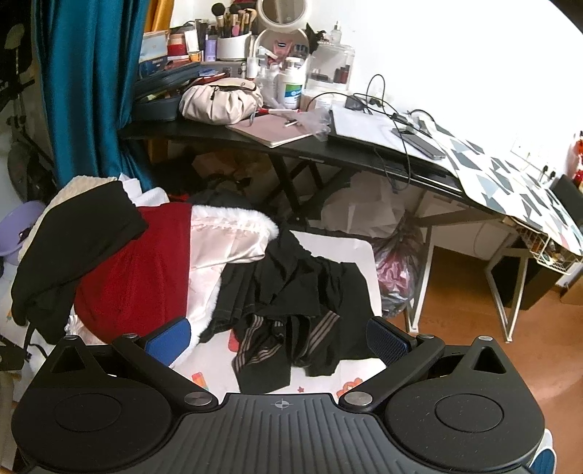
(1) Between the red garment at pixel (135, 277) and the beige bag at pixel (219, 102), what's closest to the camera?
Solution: The red garment is the nearer one.
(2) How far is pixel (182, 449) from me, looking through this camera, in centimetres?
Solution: It's 4.0 centimetres away.
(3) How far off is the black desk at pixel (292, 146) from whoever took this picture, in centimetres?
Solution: The camera is 62.4 centimetres from the black desk at pixel (292, 146).
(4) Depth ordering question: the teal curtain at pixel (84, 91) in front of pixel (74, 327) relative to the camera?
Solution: no
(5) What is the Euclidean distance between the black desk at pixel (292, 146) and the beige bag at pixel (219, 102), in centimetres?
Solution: Around 22.5 centimetres.
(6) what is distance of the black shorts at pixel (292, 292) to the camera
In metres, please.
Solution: 0.537 metres or so.
